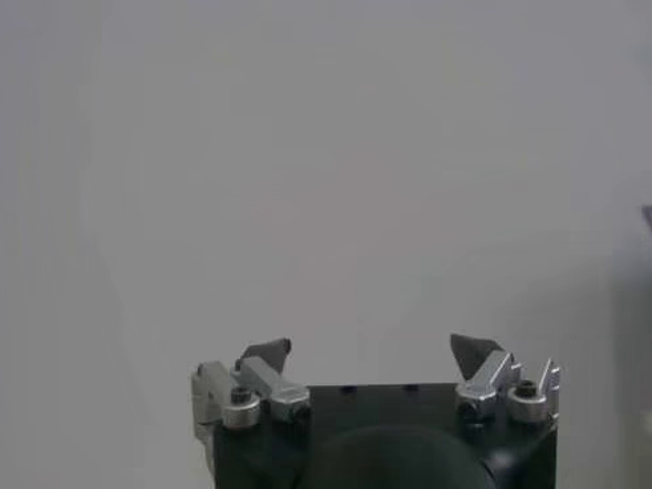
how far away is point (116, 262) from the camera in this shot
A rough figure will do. I'd estimate 20 in.
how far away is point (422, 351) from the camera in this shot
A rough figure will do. I'd estimate 21 in.
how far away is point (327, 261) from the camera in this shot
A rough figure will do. I'd estimate 21 in.
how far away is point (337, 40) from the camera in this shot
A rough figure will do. I'd estimate 22 in.
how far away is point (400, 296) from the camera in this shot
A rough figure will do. I'd estimate 21 in.
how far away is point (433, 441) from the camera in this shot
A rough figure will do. I'd estimate 5 in.
